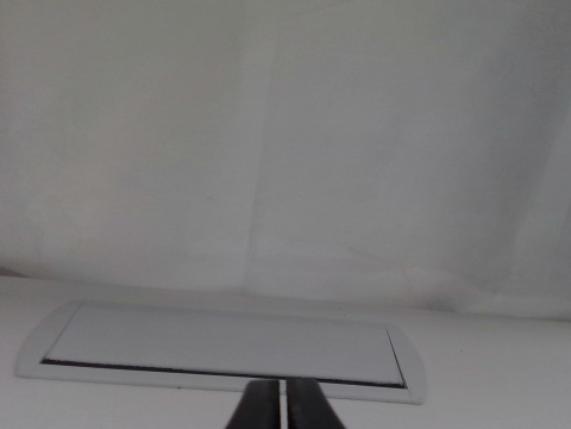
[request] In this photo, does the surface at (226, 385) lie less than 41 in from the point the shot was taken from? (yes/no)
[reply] Yes.
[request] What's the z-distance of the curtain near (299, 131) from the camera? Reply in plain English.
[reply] About 19.8 in from the camera.
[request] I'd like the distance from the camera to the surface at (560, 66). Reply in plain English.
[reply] 18.8 in from the camera.
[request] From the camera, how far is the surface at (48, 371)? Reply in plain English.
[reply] The surface at (48, 371) sits about 16.6 in away.
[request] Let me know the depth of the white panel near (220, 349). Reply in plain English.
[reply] I'd say 18.5 in.
